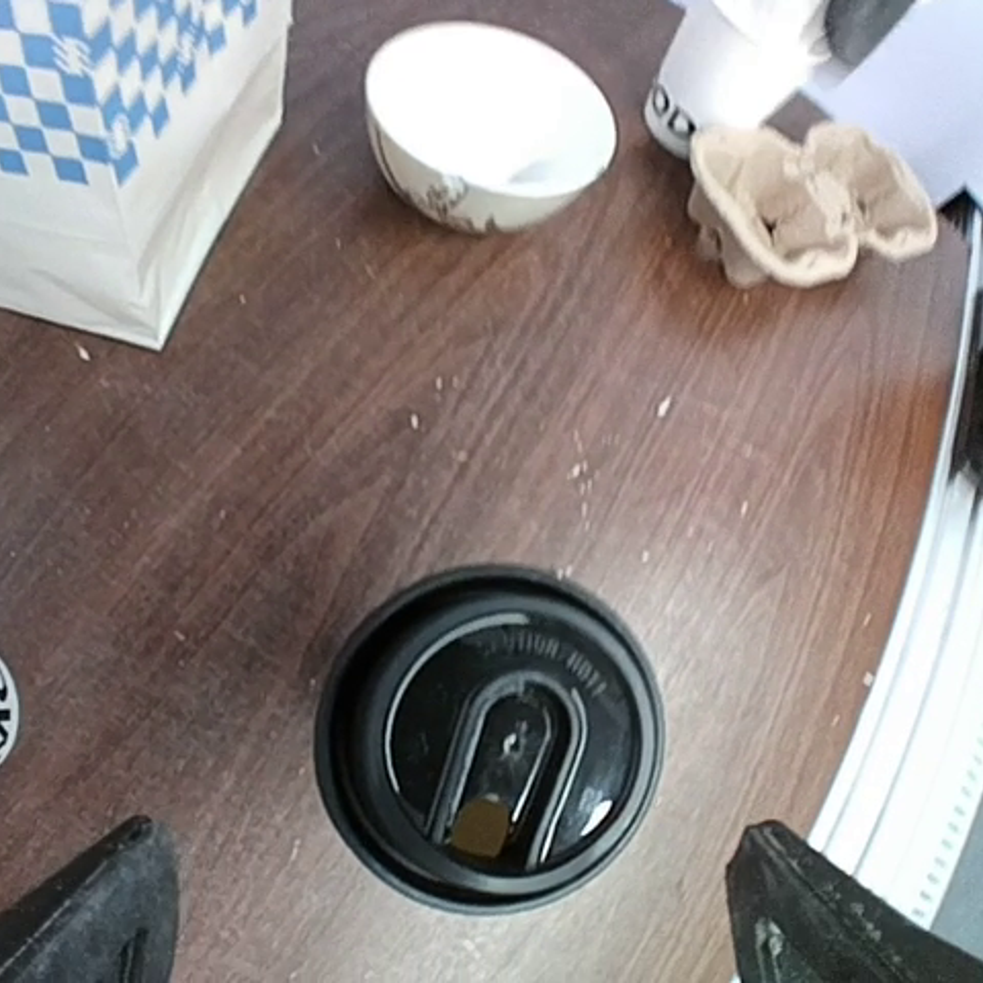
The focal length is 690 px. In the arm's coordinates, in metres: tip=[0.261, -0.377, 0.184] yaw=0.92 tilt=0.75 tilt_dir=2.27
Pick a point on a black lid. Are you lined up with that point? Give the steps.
Black lid: at (492, 715)
Going straight down, the gripper lands at: (409, 820)
Gap right in the picture ≈ 0.018 m
Gap up in the picture ≈ 0.024 m
Picture right, in the arm's axes = (cos(yaw), sin(yaw)) = (cos(0.92), sin(0.92)) = (0.606, 0.796)
Picture up, in the arm's axes = (-sin(yaw), cos(yaw)) = (-0.796, 0.606)
Move = gap right × picture right + gap up × picture up = 0.018 × (0.606, 0.796) + 0.024 × (-0.796, 0.606) = (-0.008, 0.029) m
Target = tip + move = (0.261, -0.377) + (-0.008, 0.029) = (0.253, -0.348) m
Distance to move = √((-0.008)² + 0.029²) = 0.030 m
Lined up (within 0.02 m)? 0.030 ≥ 0.02, so no
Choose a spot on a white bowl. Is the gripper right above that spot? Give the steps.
White bowl: at (492, 127)
Going straight down, the gripper lands at: (409, 820)
Gap right in the picture ≈ 0.048 m
Gap up in the picture ≈ 0.310 m
Picture right, in the arm's axes = (cos(yaw), sin(yaw)) = (cos(0.92), sin(0.92)) = (0.606, 0.796)
Picture up, in the arm's axes = (-sin(yaw), cos(yaw)) = (-0.796, 0.606)
Move = gap right × picture right + gap up × picture up = 0.048 × (0.606, 0.796) + 0.310 × (-0.796, 0.606) = (-0.218, 0.226) m
Target = tip + move = (0.261, -0.377) + (-0.218, 0.226) = (0.043, -0.151) m
Distance to move = √((-0.218)² + 0.226²) = 0.314 m
Lined up (within 0.02 m)? 0.314 ≥ 0.02, so no
